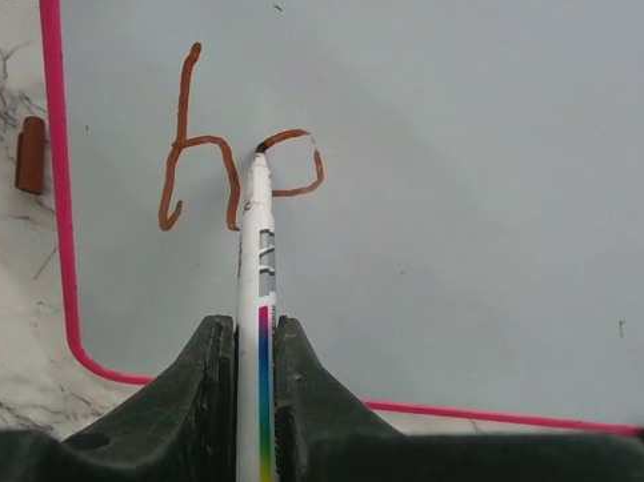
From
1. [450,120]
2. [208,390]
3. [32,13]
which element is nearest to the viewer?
[208,390]

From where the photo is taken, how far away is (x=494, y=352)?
0.263m

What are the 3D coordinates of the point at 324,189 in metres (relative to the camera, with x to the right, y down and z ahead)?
(0.000, -0.018, 0.206)

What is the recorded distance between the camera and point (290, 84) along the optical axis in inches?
7.16

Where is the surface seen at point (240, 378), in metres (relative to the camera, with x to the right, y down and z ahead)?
(-0.018, 0.031, 0.128)

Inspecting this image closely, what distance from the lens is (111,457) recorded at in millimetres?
63

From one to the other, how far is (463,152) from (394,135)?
25mm

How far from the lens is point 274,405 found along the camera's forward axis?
12.3 cm

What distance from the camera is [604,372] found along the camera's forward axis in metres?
0.276

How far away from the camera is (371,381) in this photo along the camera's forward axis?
0.270 m

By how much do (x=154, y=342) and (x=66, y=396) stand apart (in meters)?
0.063

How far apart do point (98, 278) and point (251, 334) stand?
0.112 meters

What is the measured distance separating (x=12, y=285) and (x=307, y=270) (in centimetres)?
15.7

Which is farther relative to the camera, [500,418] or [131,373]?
[500,418]

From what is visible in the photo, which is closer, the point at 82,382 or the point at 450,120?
the point at 450,120

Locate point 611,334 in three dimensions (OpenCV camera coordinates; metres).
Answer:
(0.126, 0.041, 0.261)

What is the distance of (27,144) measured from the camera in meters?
0.292

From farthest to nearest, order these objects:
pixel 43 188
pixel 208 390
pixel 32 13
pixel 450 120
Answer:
pixel 32 13 → pixel 43 188 → pixel 450 120 → pixel 208 390

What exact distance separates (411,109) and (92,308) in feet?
0.486

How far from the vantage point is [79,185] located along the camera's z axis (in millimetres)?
199

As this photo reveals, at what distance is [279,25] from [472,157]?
79mm

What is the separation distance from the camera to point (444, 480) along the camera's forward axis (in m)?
0.032

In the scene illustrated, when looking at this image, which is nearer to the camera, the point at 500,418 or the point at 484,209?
the point at 484,209
